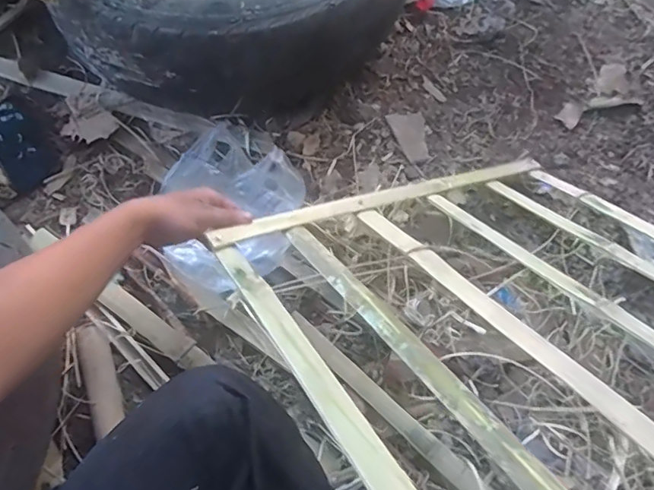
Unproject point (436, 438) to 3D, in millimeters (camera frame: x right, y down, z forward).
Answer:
(127, 229, 635)

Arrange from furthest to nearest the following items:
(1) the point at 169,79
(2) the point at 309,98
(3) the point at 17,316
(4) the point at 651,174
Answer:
(4) the point at 651,174 > (2) the point at 309,98 > (1) the point at 169,79 > (3) the point at 17,316

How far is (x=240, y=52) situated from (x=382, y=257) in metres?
0.33

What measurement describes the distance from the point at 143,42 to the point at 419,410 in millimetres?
573

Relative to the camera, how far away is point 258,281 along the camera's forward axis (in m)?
0.48

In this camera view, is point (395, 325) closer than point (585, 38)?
Yes

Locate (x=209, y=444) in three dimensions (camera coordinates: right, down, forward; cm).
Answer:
(-10.1, 17.0, 43.6)

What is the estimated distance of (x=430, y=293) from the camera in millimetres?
701

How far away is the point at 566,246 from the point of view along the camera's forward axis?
762 mm

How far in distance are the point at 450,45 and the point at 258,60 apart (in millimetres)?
389

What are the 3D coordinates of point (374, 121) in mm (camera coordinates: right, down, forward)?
(72, -194, 810)

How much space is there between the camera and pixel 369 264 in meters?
0.70

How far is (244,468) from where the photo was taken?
1.428 feet

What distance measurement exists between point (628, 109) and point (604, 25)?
173mm

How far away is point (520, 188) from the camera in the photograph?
793 mm

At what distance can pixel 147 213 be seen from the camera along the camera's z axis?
48.4 centimetres

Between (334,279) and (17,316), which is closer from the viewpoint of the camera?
(17,316)

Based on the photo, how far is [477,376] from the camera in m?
0.67

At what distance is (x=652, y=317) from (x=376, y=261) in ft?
1.25

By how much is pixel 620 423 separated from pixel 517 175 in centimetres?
45.1

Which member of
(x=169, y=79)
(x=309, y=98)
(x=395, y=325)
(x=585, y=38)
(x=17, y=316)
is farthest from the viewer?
(x=585, y=38)

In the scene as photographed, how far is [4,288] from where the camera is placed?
377 mm

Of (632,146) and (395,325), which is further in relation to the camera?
(632,146)
